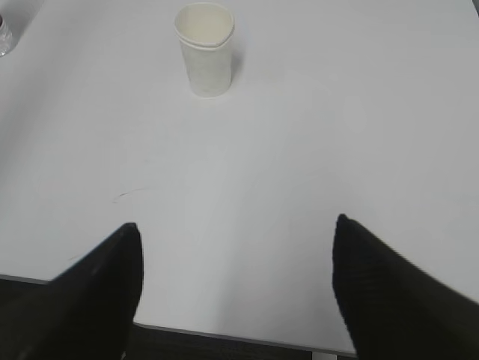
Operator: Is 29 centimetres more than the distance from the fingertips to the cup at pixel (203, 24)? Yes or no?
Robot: no
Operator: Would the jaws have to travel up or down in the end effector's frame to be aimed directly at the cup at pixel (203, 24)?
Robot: up
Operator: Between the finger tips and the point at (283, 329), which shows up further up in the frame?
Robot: the finger tips
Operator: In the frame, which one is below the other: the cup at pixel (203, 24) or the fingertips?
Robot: the fingertips
